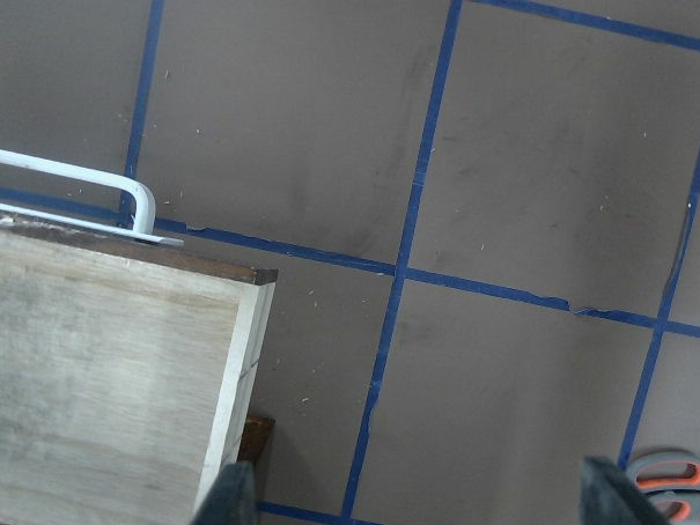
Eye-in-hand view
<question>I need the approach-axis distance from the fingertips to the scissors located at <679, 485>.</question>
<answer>Around 32.0 centimeters</answer>
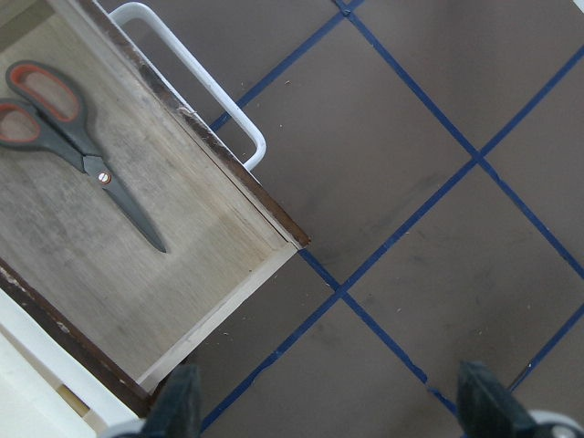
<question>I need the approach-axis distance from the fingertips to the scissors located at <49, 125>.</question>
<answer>Around 20.3 centimeters</answer>
